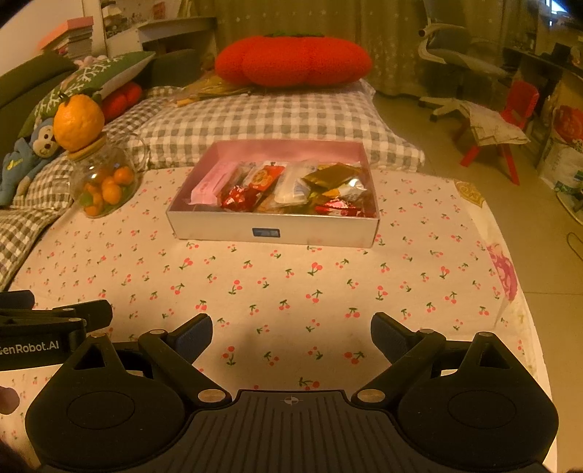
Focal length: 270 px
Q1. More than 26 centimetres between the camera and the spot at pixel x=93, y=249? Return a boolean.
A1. True

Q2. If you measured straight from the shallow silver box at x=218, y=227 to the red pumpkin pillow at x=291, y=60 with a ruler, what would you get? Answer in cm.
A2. ~37.6 centimetres.

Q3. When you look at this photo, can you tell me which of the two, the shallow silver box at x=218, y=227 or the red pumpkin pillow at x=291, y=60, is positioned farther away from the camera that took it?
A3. The red pumpkin pillow.

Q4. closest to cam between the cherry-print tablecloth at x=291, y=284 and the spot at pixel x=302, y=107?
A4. The cherry-print tablecloth at x=291, y=284.

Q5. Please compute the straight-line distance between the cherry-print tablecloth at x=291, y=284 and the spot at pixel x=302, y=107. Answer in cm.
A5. ~34.9 centimetres.

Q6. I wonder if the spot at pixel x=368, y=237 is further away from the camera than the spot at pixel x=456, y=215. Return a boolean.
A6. False

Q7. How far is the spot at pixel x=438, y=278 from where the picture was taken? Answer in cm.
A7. ~27.6 centimetres.

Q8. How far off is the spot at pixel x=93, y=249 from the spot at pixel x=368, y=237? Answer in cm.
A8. ~40.1 centimetres.

